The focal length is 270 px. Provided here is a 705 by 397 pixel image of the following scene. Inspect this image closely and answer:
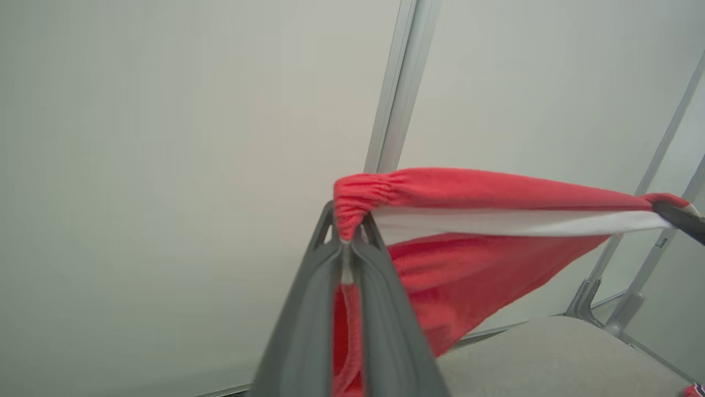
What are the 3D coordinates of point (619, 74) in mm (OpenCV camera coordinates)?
(630, -270, 595)

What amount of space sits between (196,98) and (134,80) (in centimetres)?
7.0

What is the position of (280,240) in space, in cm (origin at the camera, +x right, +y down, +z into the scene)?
(-12.1, 8.8, 46.2)

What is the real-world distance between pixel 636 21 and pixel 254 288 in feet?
3.241

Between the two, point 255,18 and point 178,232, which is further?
point 178,232

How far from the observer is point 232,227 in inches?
16.75

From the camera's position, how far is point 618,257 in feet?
2.907

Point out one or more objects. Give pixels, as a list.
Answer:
- red garment (495, 191)

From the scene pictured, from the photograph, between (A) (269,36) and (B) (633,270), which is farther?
(B) (633,270)

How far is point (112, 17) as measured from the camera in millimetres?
291

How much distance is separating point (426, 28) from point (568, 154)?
1.605ft

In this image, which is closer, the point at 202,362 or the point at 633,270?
the point at 202,362

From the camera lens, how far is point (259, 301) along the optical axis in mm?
490

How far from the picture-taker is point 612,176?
733mm

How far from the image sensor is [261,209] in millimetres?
432

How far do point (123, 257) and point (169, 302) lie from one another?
105 mm

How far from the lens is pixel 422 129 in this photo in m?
0.479

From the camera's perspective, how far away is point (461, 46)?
17.61 inches
